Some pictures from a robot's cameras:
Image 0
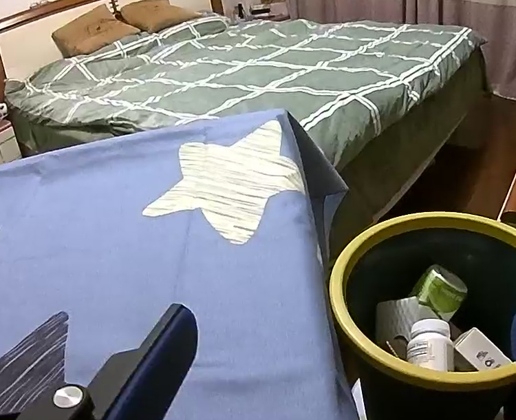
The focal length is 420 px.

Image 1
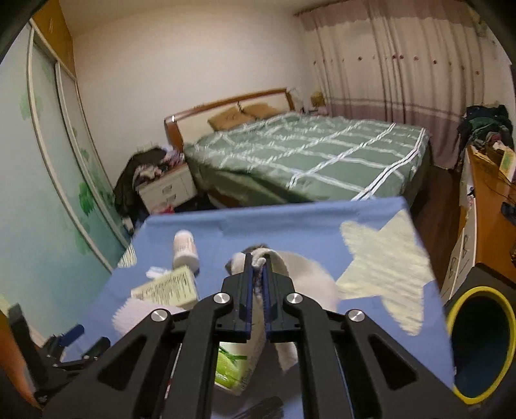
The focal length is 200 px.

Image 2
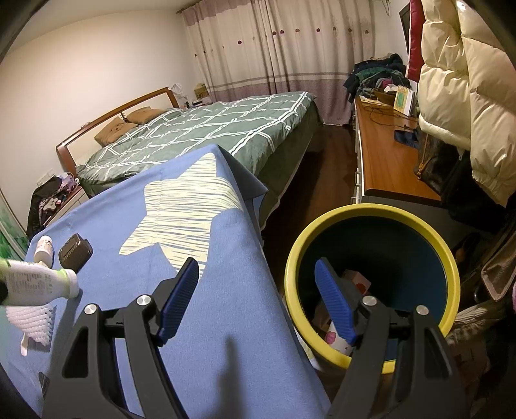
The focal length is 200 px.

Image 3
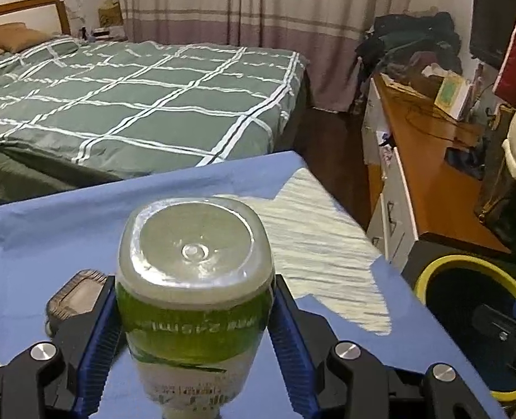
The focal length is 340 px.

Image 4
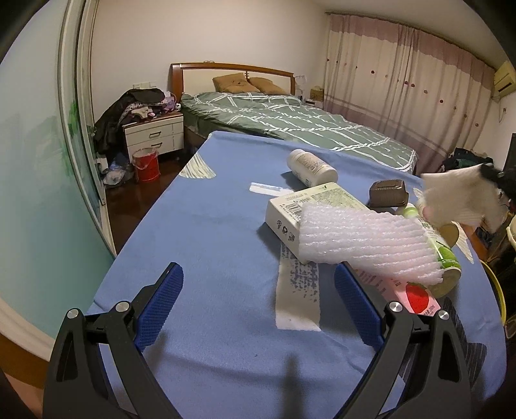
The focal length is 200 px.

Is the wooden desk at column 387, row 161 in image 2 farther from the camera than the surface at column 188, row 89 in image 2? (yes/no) No
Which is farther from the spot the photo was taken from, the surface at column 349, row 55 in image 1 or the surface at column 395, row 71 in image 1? The surface at column 349, row 55 in image 1
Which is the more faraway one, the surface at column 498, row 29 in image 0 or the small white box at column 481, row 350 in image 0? The surface at column 498, row 29 in image 0
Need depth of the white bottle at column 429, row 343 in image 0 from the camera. 14.2 inches
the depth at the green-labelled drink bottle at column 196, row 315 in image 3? 3.6 inches
